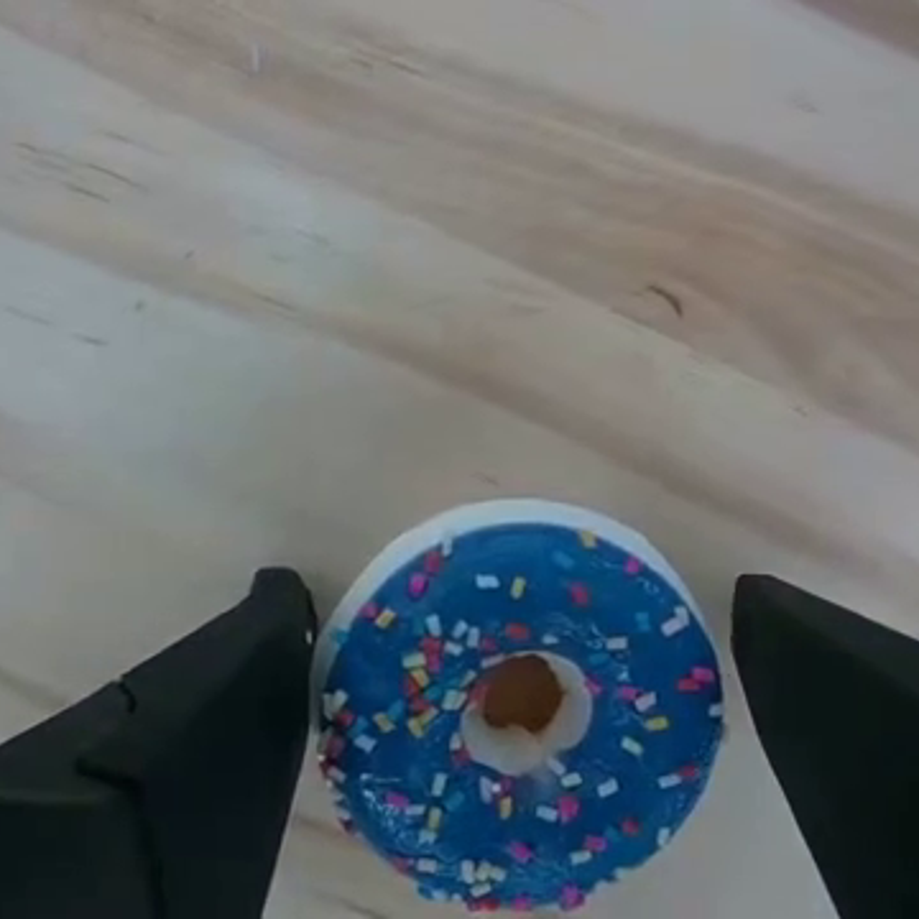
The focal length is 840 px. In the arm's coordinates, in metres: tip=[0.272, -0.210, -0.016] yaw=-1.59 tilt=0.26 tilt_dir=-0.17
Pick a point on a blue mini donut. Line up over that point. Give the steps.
Blue mini donut: pixel (509, 843)
Spot straight below the gripper: (529, 607)
Gap right in the image ≈ -0.005 m
Gap up in the image ≈ -0.019 m
Image right, in the arm's axes = (cos(yaw), sin(yaw)) = (cos(-1.59), sin(-1.59)) = (-0.019, -1.000)
Image up, in the arm's axes = (-sin(yaw), cos(yaw)) = (1.000, -0.019)
Move = gap right · image right + gap up · image up = -0.005 · (-0.019, -1.000) + (-0.019) · (1.000, -0.019) = (-0.019, 0.005) m
Goal = tip + move = (0.272, -0.210) + (-0.019, 0.005) = (0.253, -0.205) m
Length of the move = √((-0.019)² + 0.005²) = 0.01965 m
Lined up to begin with (within 0.02 m)? 0.01965 < 0.02, so yes
